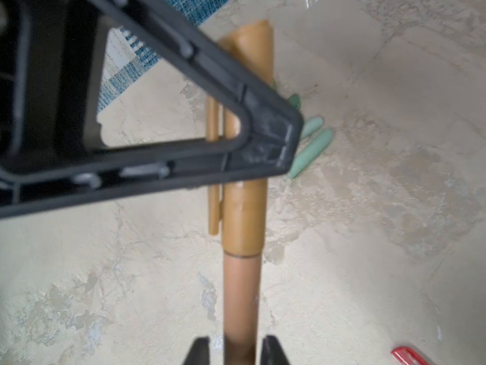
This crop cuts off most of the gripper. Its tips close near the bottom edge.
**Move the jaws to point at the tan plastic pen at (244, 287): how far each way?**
0.004 metres to the right, then 0.018 metres up.

